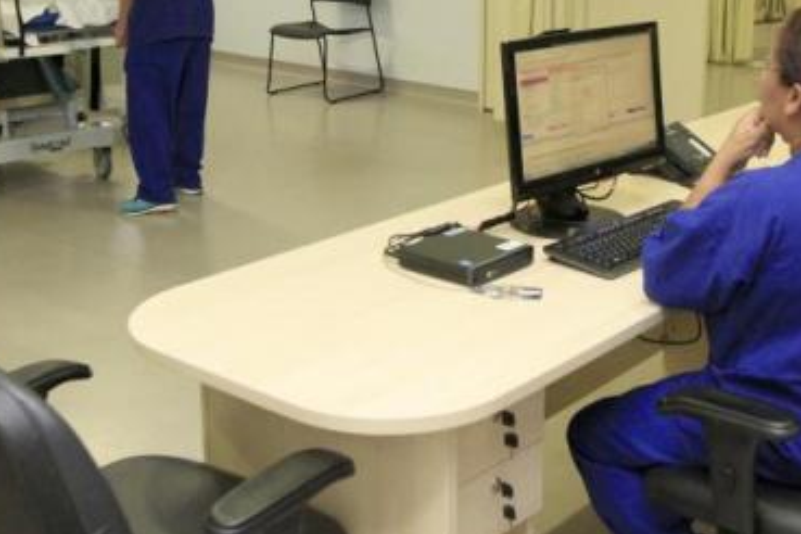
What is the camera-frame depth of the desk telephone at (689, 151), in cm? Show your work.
Edge pixels: (682, 123), (682, 182)
Actual size parallel to the image plane ≈ 14.4 cm
Size in the image = 182 − 123 = 59 px
Focal length ≈ 1250 px
Distance = focal length × actual size ÷ size in the image = 1250 × 14.4 ÷ 59 = 305.1 cm
